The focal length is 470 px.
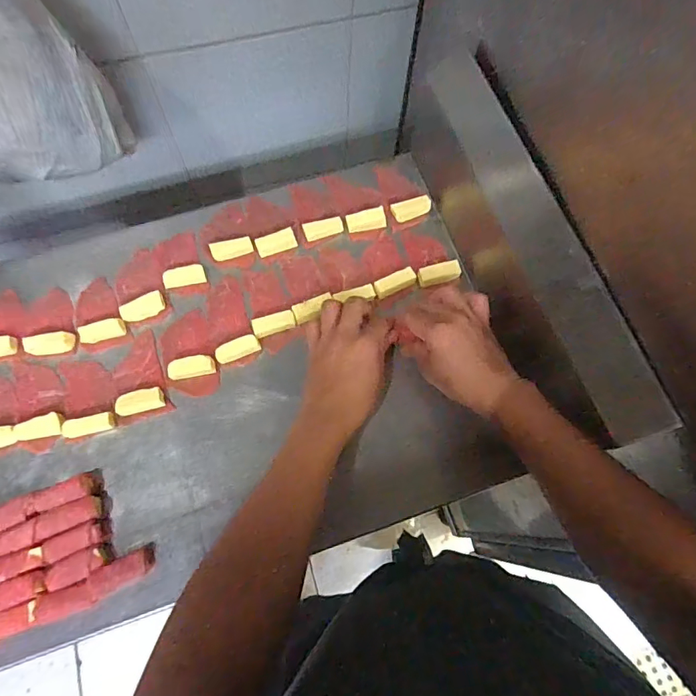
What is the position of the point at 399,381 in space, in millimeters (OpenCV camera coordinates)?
(57, 37, 524)

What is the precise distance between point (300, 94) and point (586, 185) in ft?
1.944

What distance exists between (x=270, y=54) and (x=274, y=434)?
63.3 cm

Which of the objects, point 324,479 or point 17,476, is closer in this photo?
point 324,479

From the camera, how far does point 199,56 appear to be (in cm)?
75.3

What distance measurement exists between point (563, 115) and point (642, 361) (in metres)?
0.221

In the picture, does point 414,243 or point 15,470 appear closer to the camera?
point 15,470

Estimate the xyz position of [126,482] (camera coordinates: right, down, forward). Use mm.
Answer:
(-226, 138, 484)

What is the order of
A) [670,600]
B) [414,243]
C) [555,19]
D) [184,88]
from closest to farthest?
[670,600]
[555,19]
[414,243]
[184,88]

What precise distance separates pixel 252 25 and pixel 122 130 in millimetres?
273

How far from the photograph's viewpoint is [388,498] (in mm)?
494

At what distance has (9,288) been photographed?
0.565 meters

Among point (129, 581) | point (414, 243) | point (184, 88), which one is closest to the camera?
point (129, 581)

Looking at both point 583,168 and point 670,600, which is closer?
point 670,600

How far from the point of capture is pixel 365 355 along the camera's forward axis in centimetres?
46.3

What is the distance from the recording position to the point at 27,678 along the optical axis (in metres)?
1.213

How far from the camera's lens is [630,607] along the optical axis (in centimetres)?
36.1

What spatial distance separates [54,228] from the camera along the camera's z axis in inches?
32.29

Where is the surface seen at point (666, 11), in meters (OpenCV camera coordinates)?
(0.200, -0.212, 0.298)

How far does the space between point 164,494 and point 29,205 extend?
1.934ft

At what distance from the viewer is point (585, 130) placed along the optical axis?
389 mm

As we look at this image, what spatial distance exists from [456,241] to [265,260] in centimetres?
23.7

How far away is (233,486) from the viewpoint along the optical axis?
1.621 ft
